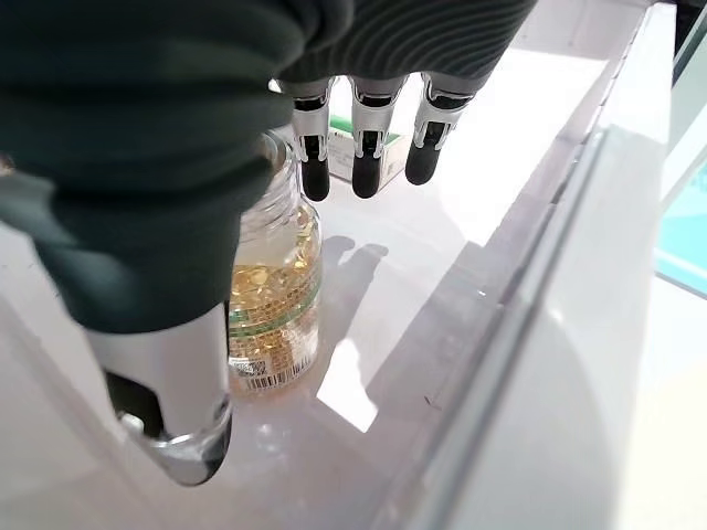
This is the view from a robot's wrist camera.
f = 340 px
(1) For this image, determine the depth of the spot at (378, 122).
[A] 28.2 cm
[B] 13.6 cm
[C] 58.5 cm
[D] 6.6 cm
Solution: B
(2) Need to know the nearer one: the spot at (369, 134) or the spot at (666, 20).
[A] the spot at (666, 20)
[B] the spot at (369, 134)
Solution: B
(3) Distance of the spot at (369, 134) relative to the spot at (378, 122)?
Solution: 0.7 cm
